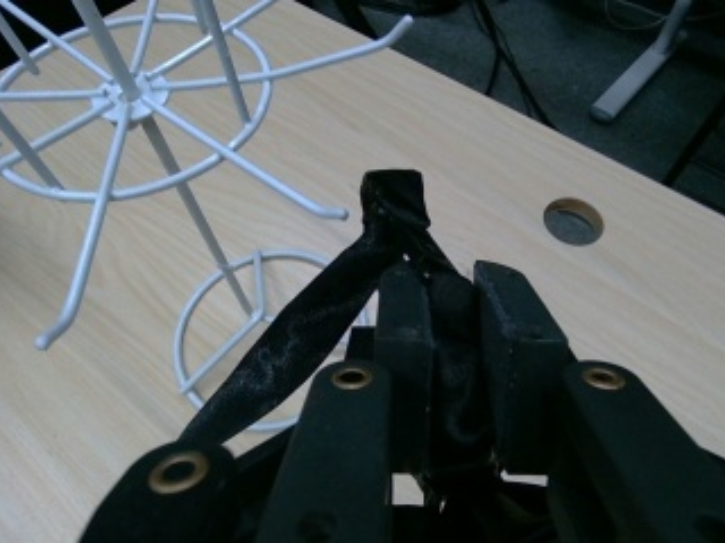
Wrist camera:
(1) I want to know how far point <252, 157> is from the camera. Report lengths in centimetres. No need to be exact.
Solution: Its depth is about 45 centimetres.
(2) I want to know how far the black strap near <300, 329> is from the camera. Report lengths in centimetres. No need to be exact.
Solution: Its depth is about 12 centimetres.
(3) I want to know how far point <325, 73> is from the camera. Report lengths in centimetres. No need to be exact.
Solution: Its depth is about 50 centimetres.
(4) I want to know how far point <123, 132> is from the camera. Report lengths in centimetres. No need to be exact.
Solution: Its depth is about 18 centimetres.
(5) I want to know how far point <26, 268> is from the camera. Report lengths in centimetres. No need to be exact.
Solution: Its depth is about 40 centimetres.
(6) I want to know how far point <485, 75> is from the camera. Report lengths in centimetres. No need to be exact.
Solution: Its depth is about 143 centimetres.
